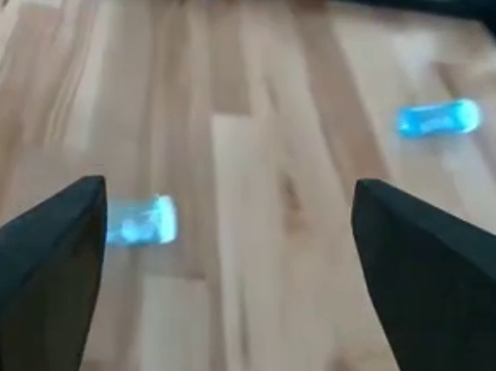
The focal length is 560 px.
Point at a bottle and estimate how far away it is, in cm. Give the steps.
Pixel: (453, 118)
Edge pixels: (397, 121), (482, 114)
Apparent span = sqrt((482 - 397)^2 + (121 - 114)^2) = 85 px
True span ≈ 7.1 cm
Depth = focal length * true span / apparent span = 560 * 7.1 / 85 = 46.8 cm
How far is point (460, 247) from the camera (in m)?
0.076
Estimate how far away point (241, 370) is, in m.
0.284
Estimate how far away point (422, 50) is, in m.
0.551
